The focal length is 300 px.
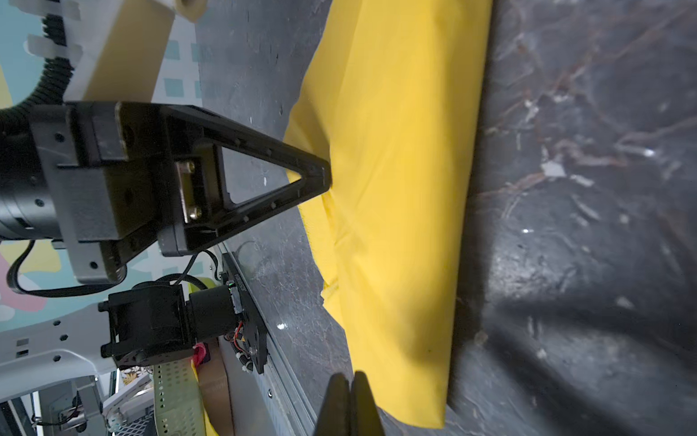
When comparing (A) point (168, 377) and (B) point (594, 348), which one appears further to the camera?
(A) point (168, 377)

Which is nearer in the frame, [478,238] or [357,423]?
[357,423]

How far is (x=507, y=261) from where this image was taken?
88mm

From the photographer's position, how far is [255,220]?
0.512 feet

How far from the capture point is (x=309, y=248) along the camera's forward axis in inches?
8.26

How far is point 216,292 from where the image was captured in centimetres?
39.9

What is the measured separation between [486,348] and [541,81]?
0.246ft

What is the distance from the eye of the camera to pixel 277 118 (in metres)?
0.23

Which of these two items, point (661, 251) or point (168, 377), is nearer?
point (661, 251)

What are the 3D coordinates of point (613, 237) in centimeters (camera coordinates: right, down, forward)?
(5.9, 0.4, 6.6)

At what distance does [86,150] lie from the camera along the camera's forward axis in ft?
0.36

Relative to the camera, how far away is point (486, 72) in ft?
0.28

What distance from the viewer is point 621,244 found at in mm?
65

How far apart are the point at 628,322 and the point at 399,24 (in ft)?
0.30

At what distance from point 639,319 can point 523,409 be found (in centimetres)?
4.3

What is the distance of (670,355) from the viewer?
6.1 centimetres

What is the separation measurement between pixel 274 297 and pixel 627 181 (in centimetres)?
28.1

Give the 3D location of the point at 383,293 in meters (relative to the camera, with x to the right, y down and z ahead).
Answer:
(0.013, 0.026, 0.110)

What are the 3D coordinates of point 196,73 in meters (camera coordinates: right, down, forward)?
(-0.290, -0.259, 0.582)

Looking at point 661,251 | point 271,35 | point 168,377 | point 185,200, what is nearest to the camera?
point 661,251

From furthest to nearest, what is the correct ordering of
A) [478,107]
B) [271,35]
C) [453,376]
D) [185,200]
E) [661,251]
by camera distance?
[271,35] → [185,200] → [453,376] → [478,107] → [661,251]
